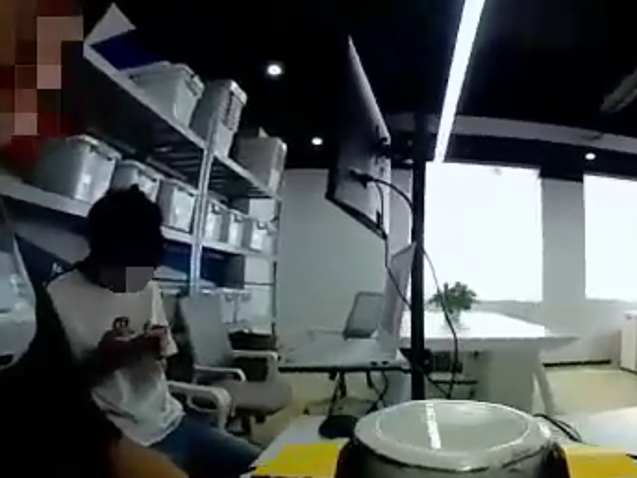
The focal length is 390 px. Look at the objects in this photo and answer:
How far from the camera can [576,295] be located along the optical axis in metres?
4.00

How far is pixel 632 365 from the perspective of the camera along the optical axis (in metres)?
3.21

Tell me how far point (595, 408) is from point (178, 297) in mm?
3102

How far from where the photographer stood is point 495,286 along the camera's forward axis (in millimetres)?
4274

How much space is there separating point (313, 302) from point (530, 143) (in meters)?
3.38

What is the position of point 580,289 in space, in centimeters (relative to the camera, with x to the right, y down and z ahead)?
(318.8, 61.5, 399.4)

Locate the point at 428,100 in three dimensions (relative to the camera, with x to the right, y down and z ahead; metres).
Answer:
(1.029, -1.401, 3.642)

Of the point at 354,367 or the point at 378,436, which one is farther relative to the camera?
the point at 354,367

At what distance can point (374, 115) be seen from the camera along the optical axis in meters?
0.93

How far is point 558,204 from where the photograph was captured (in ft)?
14.18

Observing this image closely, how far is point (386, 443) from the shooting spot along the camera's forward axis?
0.303 ft

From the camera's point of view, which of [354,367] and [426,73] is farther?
[426,73]

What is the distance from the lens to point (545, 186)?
14.517 feet

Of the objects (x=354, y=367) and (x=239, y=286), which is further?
(x=239, y=286)

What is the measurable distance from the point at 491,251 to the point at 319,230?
84.28 inches

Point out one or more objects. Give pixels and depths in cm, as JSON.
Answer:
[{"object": "cup lid", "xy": [449, 477], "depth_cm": 7.6}]

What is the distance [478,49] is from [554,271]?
291.3 centimetres

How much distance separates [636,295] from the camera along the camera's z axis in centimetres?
374.2
